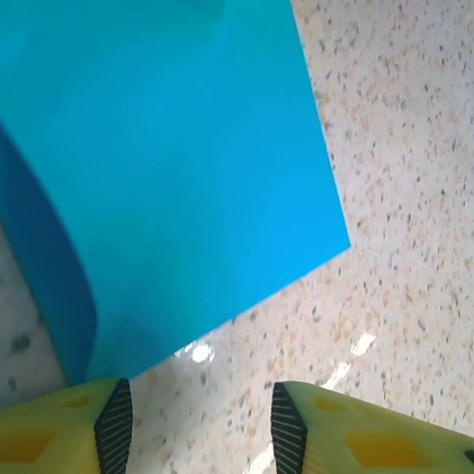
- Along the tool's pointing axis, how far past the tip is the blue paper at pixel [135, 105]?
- about 0.034 m
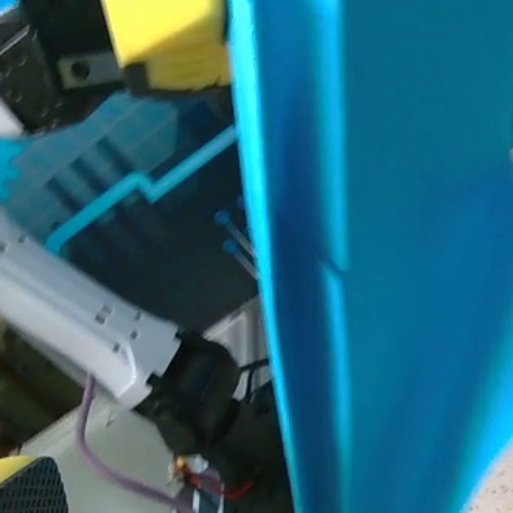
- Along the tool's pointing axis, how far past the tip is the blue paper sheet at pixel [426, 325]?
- about 0.031 m
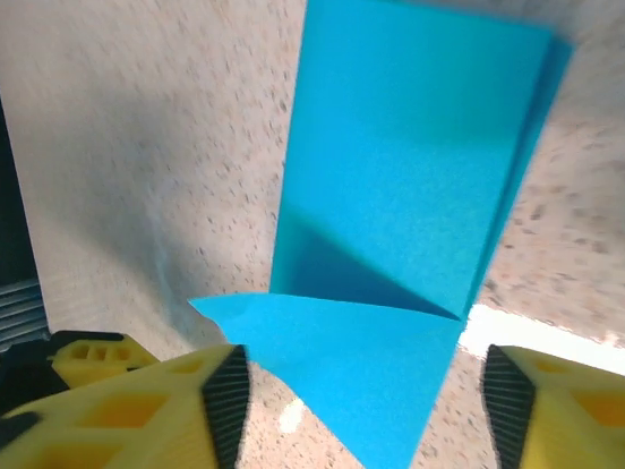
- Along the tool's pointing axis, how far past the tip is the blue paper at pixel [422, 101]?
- about 0.072 m
